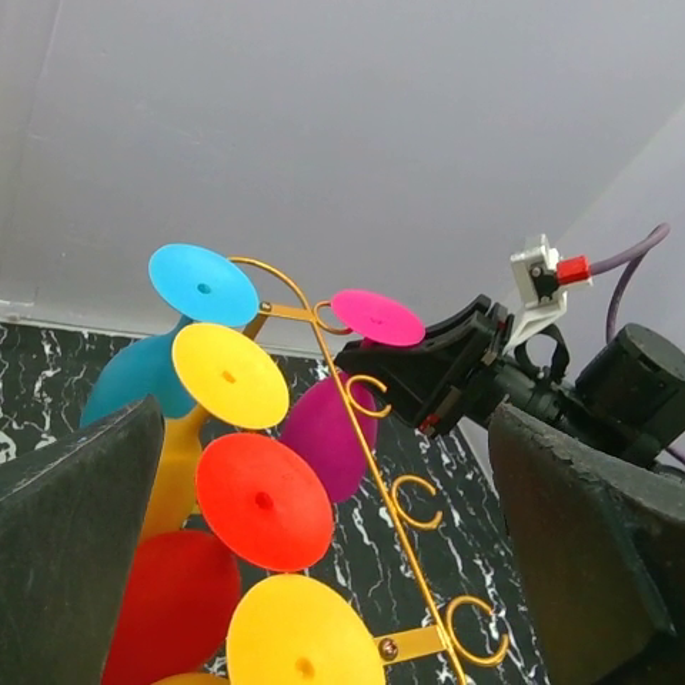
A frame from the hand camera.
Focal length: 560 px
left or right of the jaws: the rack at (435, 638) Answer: Right, as far as I can tell.
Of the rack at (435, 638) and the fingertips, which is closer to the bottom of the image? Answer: The rack at (435, 638) is nearer the bottom of the image than the fingertips.
